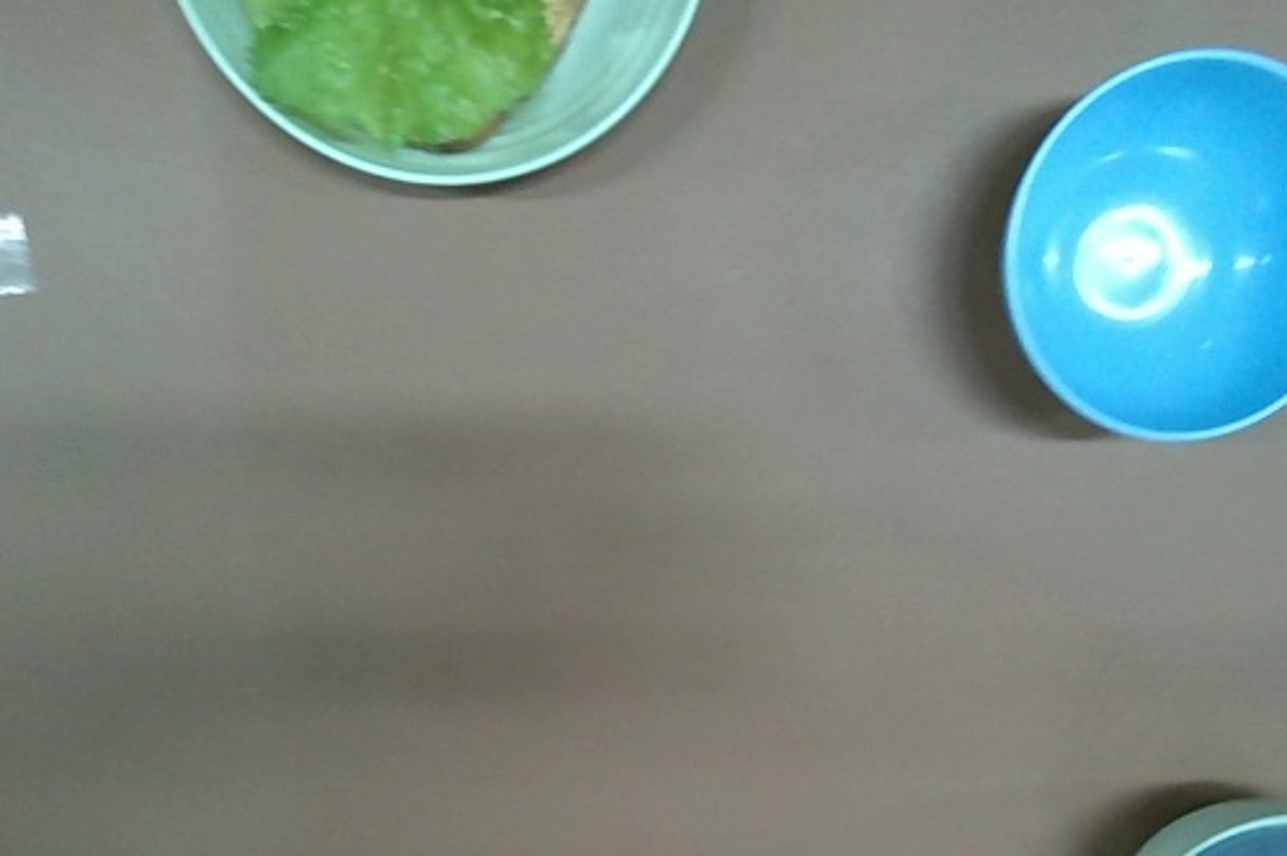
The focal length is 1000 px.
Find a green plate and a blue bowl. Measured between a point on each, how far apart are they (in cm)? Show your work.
Green plate: at (630, 32), depth ≈ 37.2 cm
Blue bowl: at (1192, 238), depth ≈ 39.3 cm
Difference in the image plane ≈ 23.2 cm
Depth difference = 39.3 − 37.2 = 2.1 cm
Straight-line distance = √(difference in the image plane² + depth difference²) = √(23.2² + 2.1²) = 23.3 cm
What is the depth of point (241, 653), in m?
0.434
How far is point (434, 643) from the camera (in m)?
0.435
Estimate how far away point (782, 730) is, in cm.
44.8
